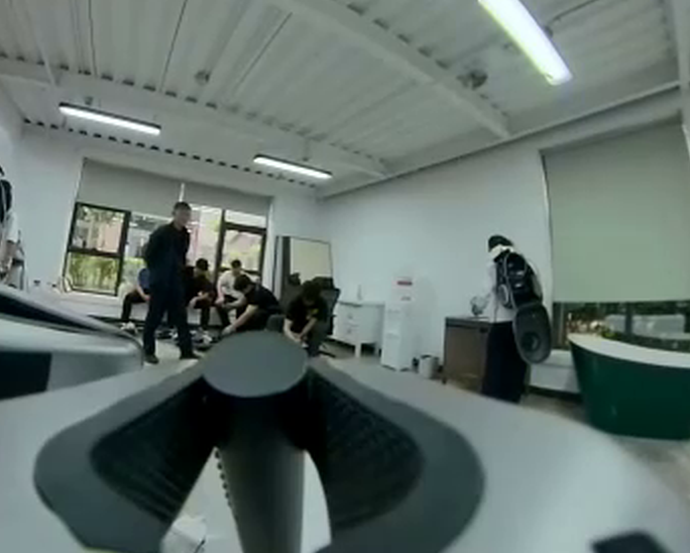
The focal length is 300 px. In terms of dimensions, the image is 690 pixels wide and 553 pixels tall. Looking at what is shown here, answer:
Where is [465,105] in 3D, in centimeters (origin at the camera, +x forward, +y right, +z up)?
(259.6, 120.6, 152.7)

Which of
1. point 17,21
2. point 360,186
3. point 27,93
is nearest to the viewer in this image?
point 17,21

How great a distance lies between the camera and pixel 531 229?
3.284m

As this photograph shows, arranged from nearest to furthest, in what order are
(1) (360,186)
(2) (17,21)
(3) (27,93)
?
(2) (17,21)
(3) (27,93)
(1) (360,186)

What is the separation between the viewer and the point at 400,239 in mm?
4582

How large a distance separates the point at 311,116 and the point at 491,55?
2.023 metres

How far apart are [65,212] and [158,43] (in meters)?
3.129

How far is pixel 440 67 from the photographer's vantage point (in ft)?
7.469

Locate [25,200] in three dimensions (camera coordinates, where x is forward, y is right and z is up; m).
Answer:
(2.752, -4.528, 0.864)

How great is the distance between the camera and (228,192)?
461.0cm

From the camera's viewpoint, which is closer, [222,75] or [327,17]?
[327,17]

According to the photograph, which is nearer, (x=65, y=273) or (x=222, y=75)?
(x=222, y=75)

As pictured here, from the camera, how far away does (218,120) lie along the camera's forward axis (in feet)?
9.539

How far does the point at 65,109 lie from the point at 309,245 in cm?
424.7

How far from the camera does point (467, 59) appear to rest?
2.189 metres

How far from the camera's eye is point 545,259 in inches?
125.06

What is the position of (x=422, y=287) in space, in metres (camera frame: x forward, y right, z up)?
(4.287, 1.054, -0.162)

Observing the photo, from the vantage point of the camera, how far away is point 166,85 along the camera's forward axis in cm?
232.4

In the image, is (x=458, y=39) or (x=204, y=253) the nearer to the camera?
(x=458, y=39)

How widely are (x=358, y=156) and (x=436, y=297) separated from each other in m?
2.221

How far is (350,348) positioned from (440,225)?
2.237 m

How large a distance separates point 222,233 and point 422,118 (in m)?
3.409

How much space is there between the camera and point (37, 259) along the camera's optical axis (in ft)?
9.810
